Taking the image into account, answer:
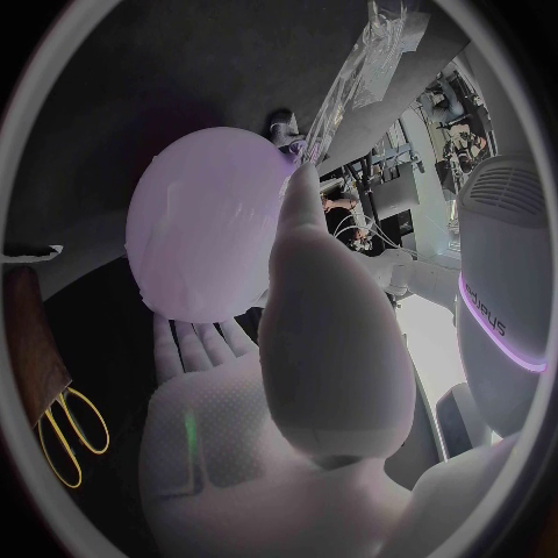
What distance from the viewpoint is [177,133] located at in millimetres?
100

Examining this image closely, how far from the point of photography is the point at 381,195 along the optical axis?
3.746 ft

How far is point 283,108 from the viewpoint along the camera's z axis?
0.453 ft

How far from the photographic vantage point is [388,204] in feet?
3.695

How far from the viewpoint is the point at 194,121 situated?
0.100m

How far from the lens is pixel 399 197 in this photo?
1067mm

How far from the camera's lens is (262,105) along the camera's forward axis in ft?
0.399

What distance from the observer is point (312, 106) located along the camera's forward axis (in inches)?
5.86

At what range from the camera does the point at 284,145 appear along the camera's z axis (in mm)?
192
